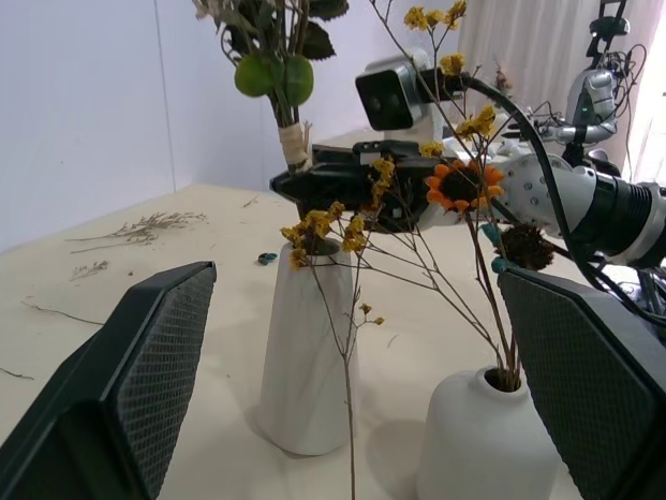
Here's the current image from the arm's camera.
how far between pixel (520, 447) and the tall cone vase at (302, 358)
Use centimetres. 13 centimeters
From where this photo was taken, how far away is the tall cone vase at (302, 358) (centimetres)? 27 centimeters
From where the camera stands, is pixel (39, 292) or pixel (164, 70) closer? pixel (39, 292)
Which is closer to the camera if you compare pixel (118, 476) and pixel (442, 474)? pixel (118, 476)
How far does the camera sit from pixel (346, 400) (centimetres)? 29 centimeters
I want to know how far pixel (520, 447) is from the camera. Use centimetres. 21 centimeters
